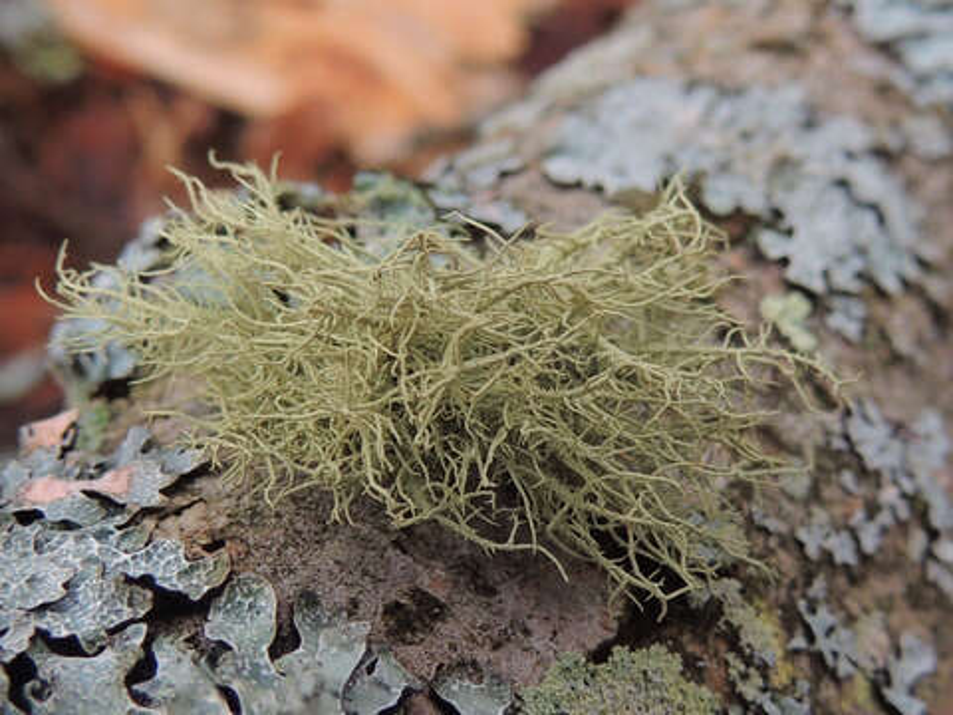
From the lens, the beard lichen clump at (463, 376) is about 4.7 in away.
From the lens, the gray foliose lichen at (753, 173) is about 6.5 in away.
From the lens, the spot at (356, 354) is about 4.8 in away.
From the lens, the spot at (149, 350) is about 5.3 in away.
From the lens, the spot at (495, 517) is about 4.9 in away.
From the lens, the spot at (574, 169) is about 6.4 in away.
